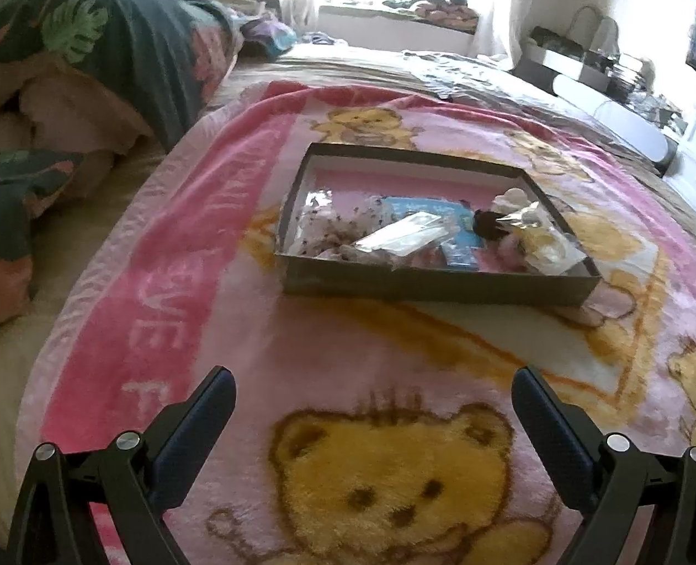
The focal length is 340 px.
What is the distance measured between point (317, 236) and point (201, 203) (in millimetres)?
170

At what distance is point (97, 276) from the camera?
264mm

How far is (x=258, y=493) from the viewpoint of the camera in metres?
0.16

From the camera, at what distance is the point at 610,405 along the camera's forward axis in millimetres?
201

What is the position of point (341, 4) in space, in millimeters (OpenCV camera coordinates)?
(-97, -2266, 2087)

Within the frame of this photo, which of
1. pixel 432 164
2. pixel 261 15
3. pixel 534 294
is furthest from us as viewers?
pixel 261 15

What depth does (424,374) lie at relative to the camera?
0.23 meters

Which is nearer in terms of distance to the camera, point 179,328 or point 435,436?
point 435,436

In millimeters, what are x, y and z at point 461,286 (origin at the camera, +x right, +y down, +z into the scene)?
(91, 4, 265)

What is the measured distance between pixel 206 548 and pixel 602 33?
12.018 ft

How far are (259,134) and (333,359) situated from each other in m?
0.41

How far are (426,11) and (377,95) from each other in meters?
2.36

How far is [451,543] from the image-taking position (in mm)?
142

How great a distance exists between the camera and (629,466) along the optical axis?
4.9 centimetres

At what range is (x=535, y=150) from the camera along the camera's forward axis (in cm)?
58.8

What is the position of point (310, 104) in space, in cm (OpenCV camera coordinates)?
(-7.8, -34.9, 60.1)

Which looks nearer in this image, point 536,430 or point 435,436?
point 536,430

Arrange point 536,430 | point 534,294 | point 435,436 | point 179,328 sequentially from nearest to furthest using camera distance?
point 536,430, point 435,436, point 179,328, point 534,294

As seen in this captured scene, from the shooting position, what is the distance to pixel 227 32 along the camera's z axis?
459mm

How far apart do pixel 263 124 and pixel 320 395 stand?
19.03 inches

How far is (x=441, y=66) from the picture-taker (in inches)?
47.52

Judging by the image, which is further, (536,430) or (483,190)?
(483,190)

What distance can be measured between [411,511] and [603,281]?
1.115 feet
